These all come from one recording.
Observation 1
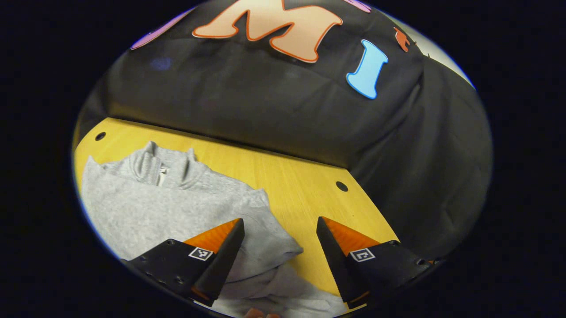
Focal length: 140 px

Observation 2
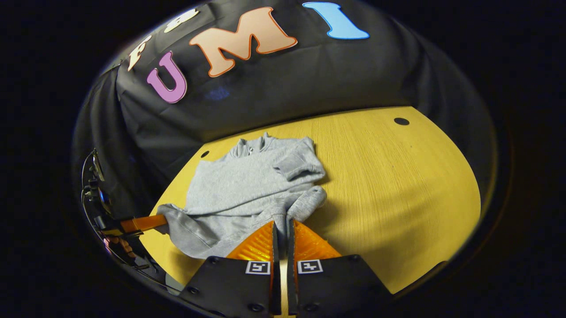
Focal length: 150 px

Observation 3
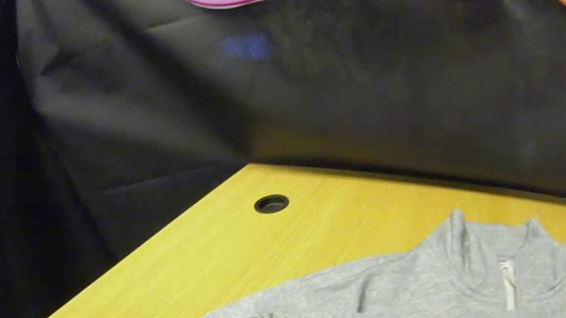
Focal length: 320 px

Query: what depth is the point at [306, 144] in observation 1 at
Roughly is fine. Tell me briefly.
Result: It's roughly 15 inches from the lens.
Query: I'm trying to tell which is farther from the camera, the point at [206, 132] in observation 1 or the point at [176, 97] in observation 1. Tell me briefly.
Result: That would be the point at [206, 132] in observation 1.
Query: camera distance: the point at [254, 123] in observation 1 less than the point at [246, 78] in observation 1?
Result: no
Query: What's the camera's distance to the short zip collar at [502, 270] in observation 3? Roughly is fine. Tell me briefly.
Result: I'd say 11 inches.
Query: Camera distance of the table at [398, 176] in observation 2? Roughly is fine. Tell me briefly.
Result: 9 inches.
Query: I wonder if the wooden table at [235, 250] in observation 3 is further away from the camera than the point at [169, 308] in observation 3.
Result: yes
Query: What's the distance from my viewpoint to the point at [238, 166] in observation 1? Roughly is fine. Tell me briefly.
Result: Depth: 12 inches.
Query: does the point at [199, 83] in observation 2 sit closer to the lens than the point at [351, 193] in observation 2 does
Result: no
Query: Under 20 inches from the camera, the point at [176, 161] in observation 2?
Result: no
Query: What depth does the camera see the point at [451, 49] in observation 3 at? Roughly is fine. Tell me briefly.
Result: 14 inches.
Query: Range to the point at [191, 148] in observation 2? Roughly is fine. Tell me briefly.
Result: Looks like 28 inches.
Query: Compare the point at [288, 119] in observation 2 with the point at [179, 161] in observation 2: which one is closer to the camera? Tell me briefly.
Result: The point at [288, 119] in observation 2 sits closer.
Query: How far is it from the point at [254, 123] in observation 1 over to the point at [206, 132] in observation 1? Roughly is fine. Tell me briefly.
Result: Around 5 inches, point to point.
